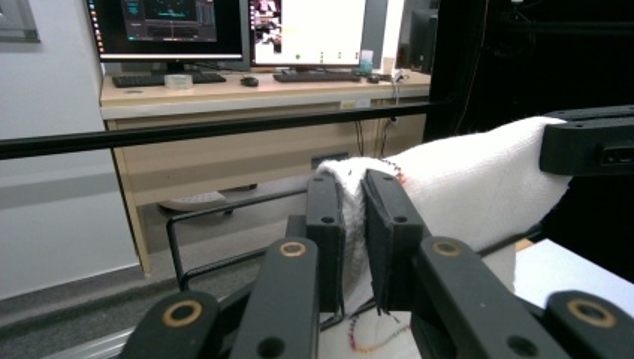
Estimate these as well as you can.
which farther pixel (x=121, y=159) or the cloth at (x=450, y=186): pixel (x=121, y=159)
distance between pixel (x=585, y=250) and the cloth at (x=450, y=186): 1.444 m
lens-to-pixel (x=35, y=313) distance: 1.165 m
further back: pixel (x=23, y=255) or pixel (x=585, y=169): pixel (x=23, y=255)
